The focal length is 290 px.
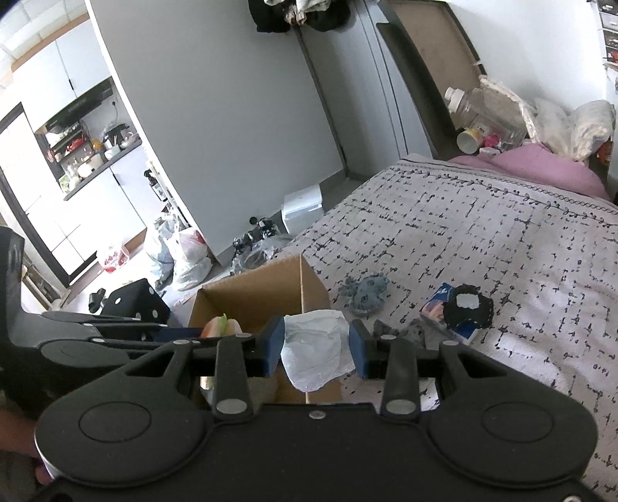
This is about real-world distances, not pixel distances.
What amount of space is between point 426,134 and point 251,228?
1.053m

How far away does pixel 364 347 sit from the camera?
0.314 feet

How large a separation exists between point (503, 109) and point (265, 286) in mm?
673

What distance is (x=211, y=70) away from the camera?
1059 millimetres

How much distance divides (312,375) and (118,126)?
2784 mm

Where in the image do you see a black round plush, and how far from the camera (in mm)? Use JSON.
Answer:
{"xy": [467, 310], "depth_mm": 262}

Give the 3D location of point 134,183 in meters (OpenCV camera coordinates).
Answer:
(-1.521, -0.596, 2.004)

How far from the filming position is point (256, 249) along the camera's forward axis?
3.969 feet

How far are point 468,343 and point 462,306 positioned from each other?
0.044 m

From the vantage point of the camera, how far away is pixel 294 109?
1.392m

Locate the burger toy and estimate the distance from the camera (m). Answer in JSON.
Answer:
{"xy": [221, 328], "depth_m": 0.200}

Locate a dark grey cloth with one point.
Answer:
(404, 333)

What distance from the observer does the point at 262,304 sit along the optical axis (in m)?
0.380

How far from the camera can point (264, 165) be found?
1.413m

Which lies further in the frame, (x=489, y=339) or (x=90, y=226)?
(x=90, y=226)

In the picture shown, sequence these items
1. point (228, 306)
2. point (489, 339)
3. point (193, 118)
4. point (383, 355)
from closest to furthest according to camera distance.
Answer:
point (383, 355) < point (489, 339) < point (228, 306) < point (193, 118)

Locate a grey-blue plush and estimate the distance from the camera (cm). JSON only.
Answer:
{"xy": [364, 295], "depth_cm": 36.3}

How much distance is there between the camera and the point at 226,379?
0.065 meters

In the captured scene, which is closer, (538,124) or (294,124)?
(538,124)

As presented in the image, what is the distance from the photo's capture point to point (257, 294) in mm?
371

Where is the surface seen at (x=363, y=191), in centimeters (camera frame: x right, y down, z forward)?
(9.3, -12.9, 57.4)

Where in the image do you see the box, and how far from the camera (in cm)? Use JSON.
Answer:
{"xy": [251, 294], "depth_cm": 36.9}
